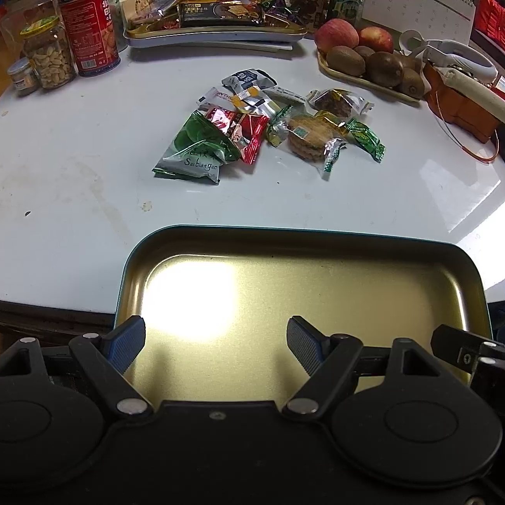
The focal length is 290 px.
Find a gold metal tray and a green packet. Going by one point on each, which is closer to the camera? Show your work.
Gold metal tray: pixel (216, 295), depth: about 21.5 cm
Green packet: pixel (197, 151), depth: about 25.0 cm
Compare the depths: 21.5 < 25.0
Answer: gold metal tray
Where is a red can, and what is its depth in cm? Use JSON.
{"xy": [87, 20], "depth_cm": 28.1}
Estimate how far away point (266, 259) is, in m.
0.227
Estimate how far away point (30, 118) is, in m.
0.331
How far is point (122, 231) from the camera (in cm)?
24.5
